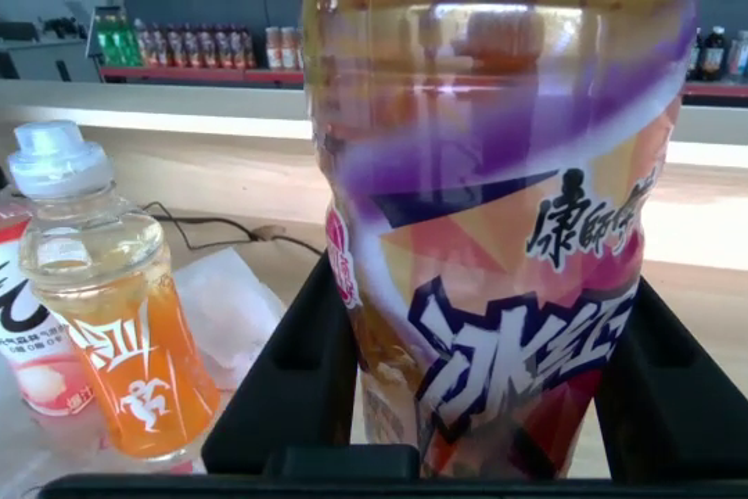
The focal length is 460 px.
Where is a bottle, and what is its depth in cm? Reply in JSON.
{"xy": [96, 261], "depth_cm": 23.4}
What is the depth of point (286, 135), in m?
0.473
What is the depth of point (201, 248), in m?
0.550
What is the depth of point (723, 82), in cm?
159.2
